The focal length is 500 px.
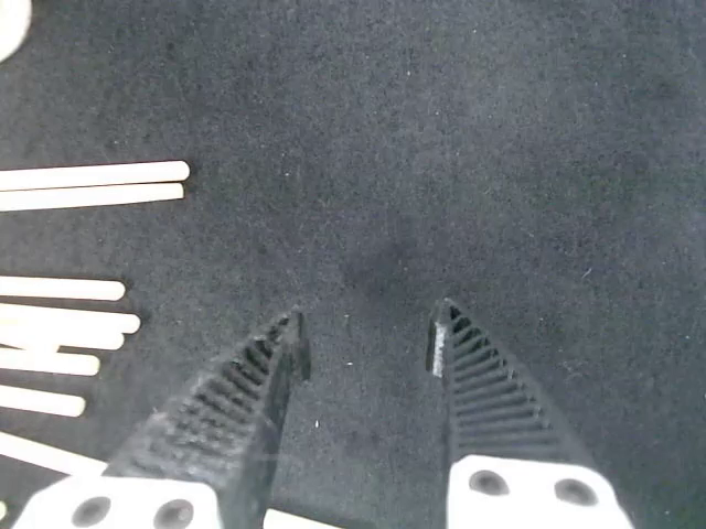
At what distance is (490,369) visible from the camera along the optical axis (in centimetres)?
10.6

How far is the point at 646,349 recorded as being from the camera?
0.165 m

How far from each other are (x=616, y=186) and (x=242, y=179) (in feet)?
0.396

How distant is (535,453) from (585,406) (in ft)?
0.305

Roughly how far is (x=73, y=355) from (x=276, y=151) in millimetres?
91

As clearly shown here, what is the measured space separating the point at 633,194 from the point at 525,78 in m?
0.051

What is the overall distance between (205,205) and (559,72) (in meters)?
0.121

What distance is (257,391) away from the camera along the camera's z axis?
0.335 feet

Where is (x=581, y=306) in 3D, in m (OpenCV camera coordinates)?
(0.077, 0.016, 0.164)

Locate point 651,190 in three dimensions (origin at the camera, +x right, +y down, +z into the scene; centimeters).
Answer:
(9.9, -2.2, 16.3)

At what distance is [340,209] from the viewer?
161mm

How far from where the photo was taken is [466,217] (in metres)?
0.162

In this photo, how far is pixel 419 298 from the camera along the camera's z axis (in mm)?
163

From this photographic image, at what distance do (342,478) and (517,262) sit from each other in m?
0.090

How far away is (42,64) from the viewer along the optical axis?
6.24 inches

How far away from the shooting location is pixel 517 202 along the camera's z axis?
0.163m

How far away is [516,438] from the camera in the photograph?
8.9 centimetres

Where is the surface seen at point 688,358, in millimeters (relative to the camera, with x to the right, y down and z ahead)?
(112, 33, 165)
